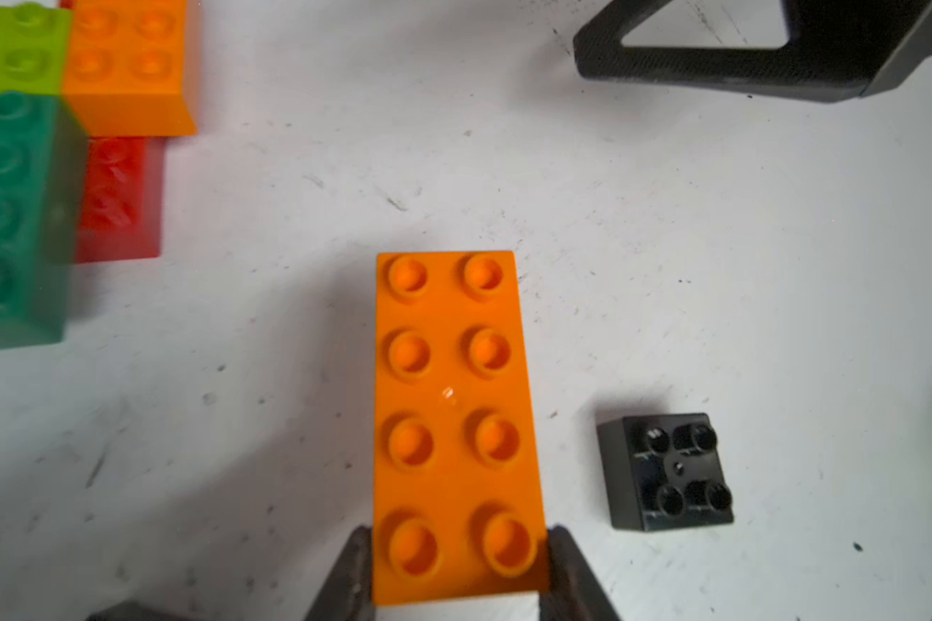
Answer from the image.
Exceeds 5 cm in width: the black square located at column 667, row 473?
[A] Yes
[B] No
=> B
how far is it the orange brick located at column 454, row 422 to the black square located at column 667, row 473
[A] 9.3 cm
[B] 5.7 cm
=> A
quick check: the black square located at column 667, row 473 or the orange brick located at column 454, row 422 closer to cam?
[A] the black square
[B] the orange brick
=> B
